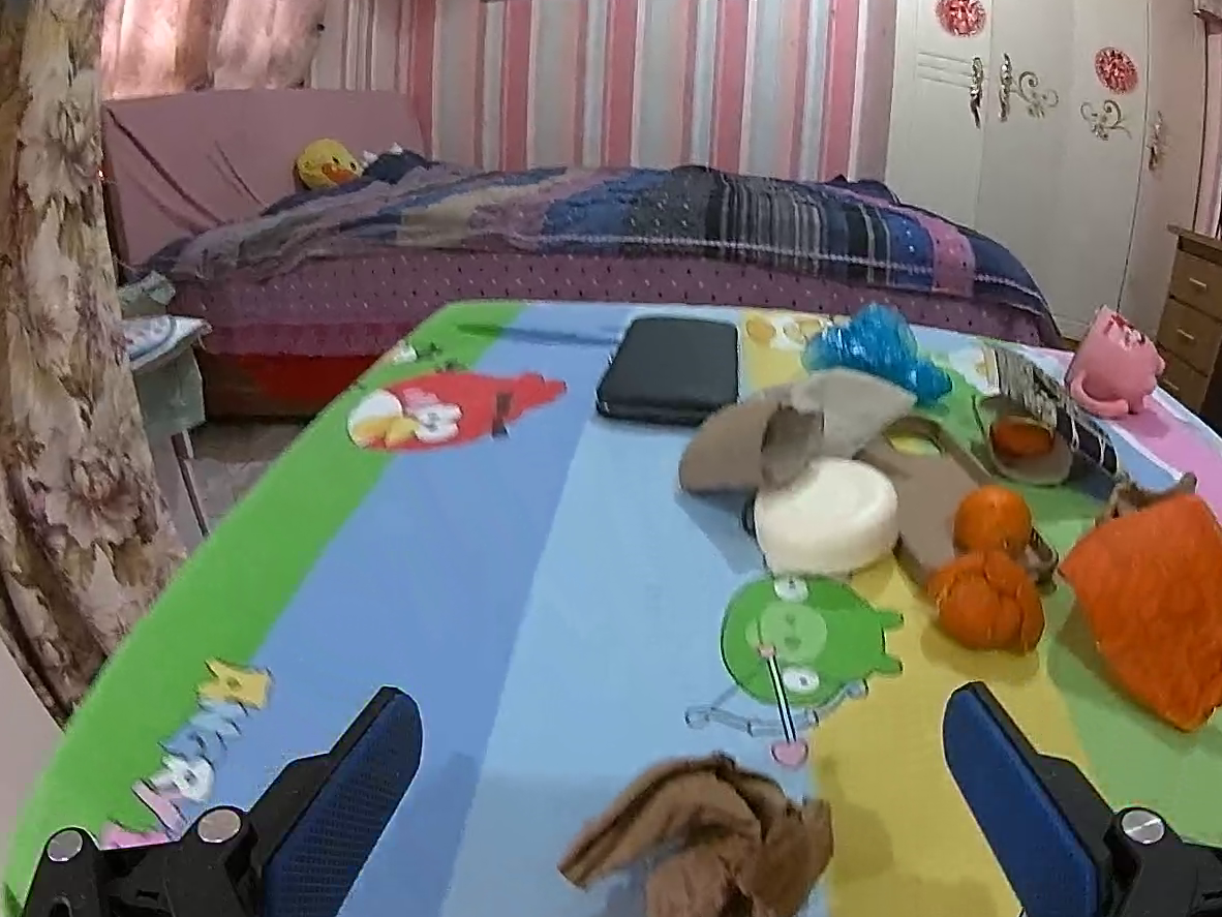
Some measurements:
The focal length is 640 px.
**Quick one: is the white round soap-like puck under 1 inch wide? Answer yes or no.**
no

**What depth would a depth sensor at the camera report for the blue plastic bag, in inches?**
roughly 14.8 inches

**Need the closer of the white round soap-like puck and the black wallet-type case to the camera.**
the white round soap-like puck

